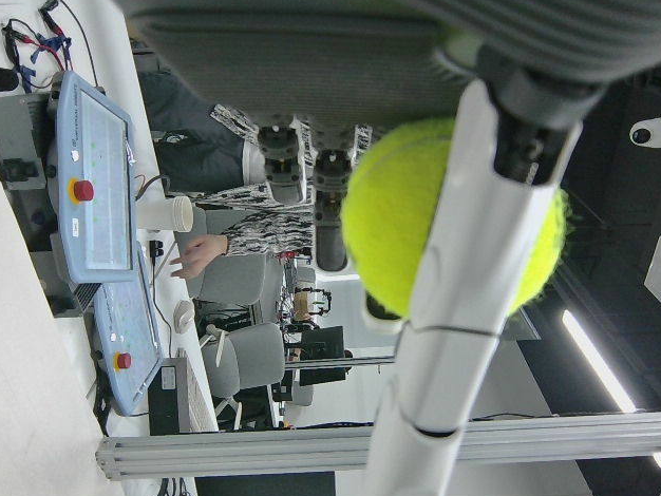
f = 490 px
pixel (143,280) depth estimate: 1.039 metres
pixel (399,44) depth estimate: 0.084 metres
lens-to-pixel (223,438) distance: 0.713 metres
